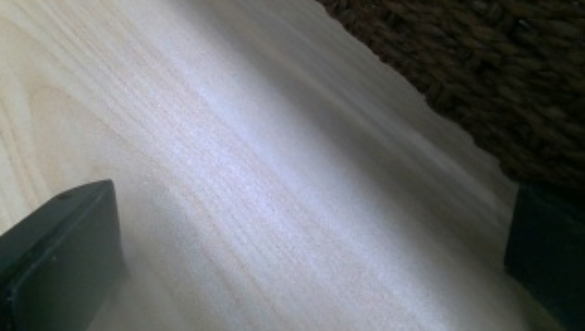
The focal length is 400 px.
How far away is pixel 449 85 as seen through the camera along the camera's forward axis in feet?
0.351

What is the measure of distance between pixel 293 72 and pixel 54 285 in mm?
87

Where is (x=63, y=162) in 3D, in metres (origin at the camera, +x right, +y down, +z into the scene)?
(-0.063, -0.001, 0.107)

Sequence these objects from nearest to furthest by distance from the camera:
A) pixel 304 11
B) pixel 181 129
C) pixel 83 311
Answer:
pixel 83 311
pixel 181 129
pixel 304 11

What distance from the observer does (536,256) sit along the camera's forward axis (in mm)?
78

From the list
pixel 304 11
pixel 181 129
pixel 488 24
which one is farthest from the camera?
pixel 304 11

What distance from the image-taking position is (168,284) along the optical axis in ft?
0.307

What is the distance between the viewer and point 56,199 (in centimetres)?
7.6

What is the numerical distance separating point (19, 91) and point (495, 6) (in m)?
0.131

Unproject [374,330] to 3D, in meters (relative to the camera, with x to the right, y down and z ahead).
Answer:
(0.018, 0.037, 0.091)

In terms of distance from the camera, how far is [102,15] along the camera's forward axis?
0.133 meters

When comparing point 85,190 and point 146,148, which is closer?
point 85,190

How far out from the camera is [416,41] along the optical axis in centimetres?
10.9

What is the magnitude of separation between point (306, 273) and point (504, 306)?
0.046 metres

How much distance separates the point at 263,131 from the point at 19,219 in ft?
0.223

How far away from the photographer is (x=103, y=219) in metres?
0.078

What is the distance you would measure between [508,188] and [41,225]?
0.355ft

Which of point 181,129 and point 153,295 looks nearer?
point 153,295

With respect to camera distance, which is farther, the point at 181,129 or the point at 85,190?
the point at 181,129

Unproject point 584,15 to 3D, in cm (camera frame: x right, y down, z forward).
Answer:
(5.4, -2.8, 7.7)

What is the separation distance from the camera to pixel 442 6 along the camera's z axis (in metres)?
0.097

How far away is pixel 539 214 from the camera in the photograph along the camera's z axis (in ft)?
0.253
